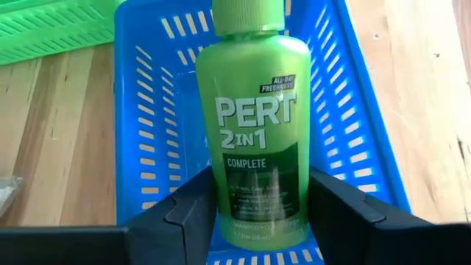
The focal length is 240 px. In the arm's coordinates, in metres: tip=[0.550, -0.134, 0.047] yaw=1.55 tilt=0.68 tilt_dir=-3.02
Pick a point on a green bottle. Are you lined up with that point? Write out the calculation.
Green bottle: at (253, 140)
Where the gripper would land if lowered straight down: (263, 173)
Offset right in the picture ≈ -0.002 m
Offset up in the picture ≈ 0.005 m
Picture right, in the arm's axes = (cos(yaw), sin(yaw)) = (cos(1.55), sin(1.55)) = (0.021, 1.000)
Picture up, in the arm's axes = (-sin(yaw), cos(yaw)) = (-1.000, 0.021)
Move = offset right × picture right + offset up × picture up = -0.002 × (0.021, 1.000) + 0.005 × (-1.000, 0.021) = (-0.005, -0.002) m
Goal = tip + move = (0.550, -0.134) + (-0.005, -0.002) = (0.545, -0.136) m
Distance to move = √((-0.005)² + (-0.002)²) = 0.005 m
Lined up (within 0.02 m)? 0.005 < 0.02, so yes
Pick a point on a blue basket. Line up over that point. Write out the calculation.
Blue basket: at (140, 110)
Where the gripper would land if lowered straight down: (263, 173)
Offset right in the picture ≈ -0.063 m
Offset up in the picture ≈ 0.032 m
Picture right, in the arm's axes = (cos(yaw), sin(yaw)) = (cos(1.55), sin(1.55)) = (0.021, 1.000)
Picture up, in the arm's axes = (-sin(yaw), cos(yaw)) = (-1.000, 0.021)
Move = offset right × picture right + offset up × picture up = -0.063 × (0.021, 1.000) + 0.032 × (-1.000, 0.021) = (-0.033, -0.062) m
Goal = tip + move = (0.550, -0.134) + (-0.033, -0.062) = (0.517, -0.196) m
Distance to move = √((-0.033)² + (-0.062)²) = 0.070 m
Lined up before the move (within 0.02 m)? 0.070 ≥ 0.02, so no
